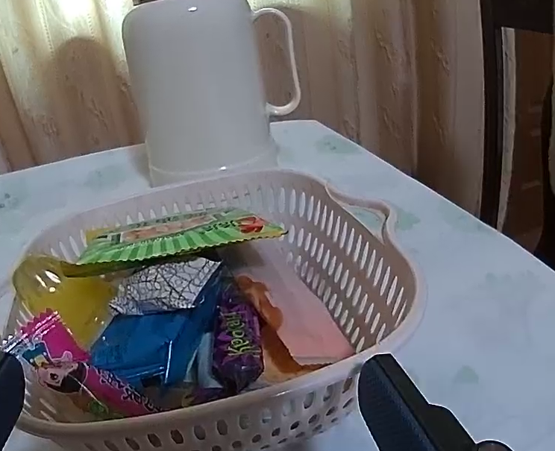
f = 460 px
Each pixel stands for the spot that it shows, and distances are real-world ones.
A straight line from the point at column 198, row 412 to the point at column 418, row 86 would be 118.6 cm long.
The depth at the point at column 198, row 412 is 11.3 cm.
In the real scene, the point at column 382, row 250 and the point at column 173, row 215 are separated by 12.0 cm, point to point.
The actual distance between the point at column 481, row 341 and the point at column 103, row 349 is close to 18.5 cm.
